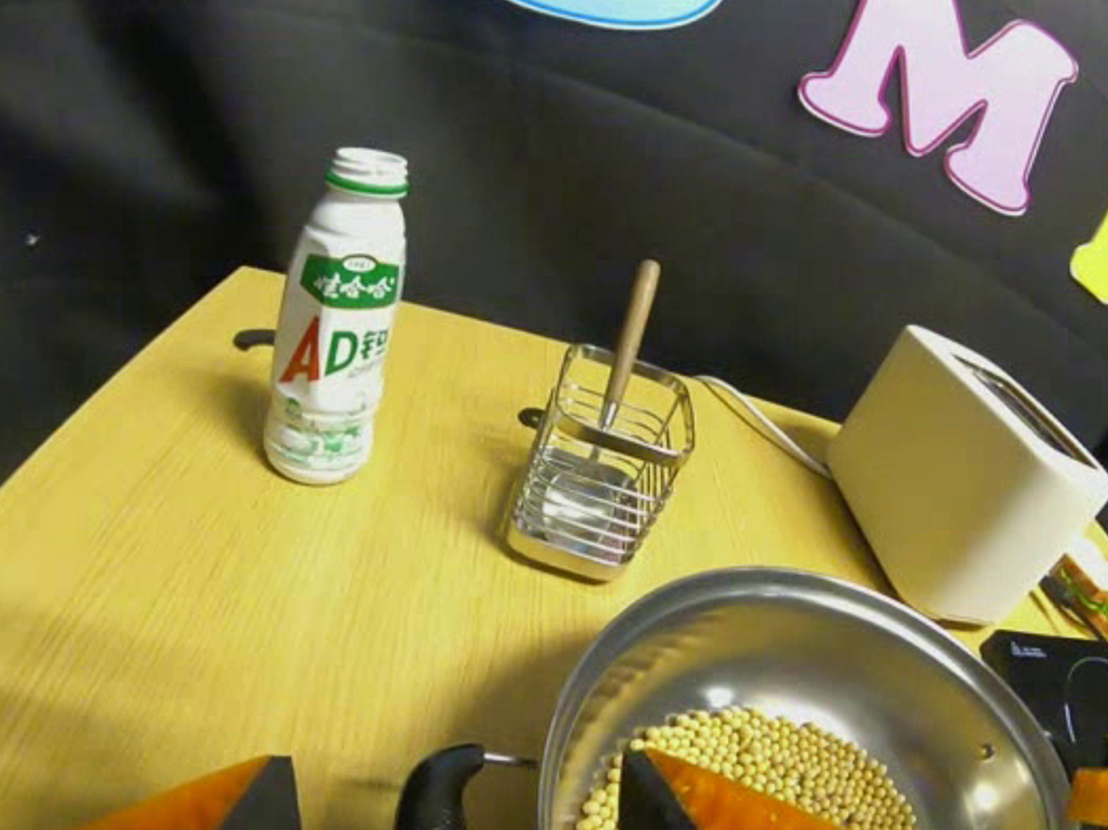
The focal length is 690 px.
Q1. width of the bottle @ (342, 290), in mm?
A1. 54 millimetres.

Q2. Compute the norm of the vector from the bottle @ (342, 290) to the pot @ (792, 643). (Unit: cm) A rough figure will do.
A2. 28 centimetres.

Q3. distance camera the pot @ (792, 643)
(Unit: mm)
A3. 294 millimetres.

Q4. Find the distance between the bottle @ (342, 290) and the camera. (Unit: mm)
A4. 298 millimetres.

